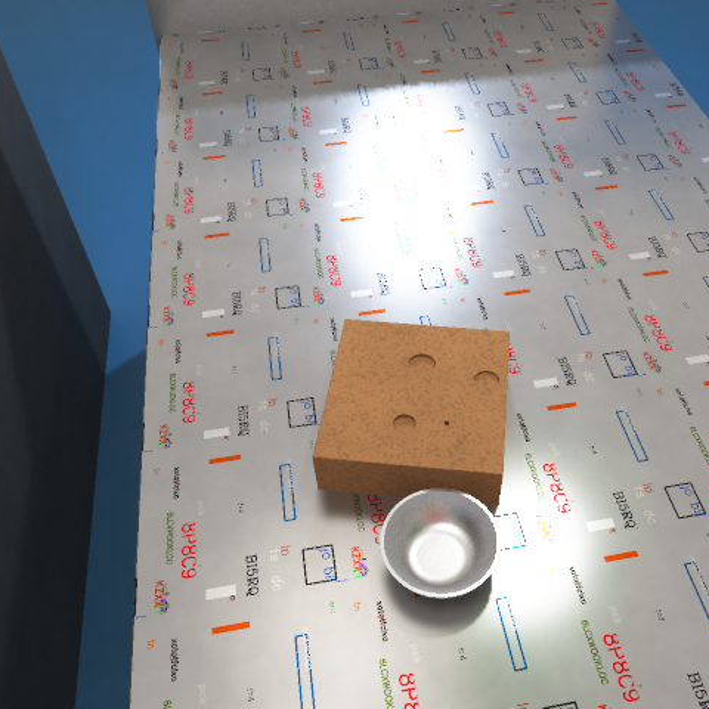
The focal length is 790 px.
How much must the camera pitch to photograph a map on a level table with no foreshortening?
42 degrees
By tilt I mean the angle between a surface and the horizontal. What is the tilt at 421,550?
0 degrees
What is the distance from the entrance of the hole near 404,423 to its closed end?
4mm
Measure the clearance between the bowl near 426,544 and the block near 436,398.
6mm
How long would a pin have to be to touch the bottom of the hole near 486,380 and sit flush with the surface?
3mm
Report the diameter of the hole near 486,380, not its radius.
23mm
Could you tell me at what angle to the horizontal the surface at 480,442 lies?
0 degrees
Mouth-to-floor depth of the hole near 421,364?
4mm
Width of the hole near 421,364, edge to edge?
26mm
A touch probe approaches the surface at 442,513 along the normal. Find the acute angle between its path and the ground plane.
43 degrees
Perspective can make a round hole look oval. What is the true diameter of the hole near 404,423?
20mm
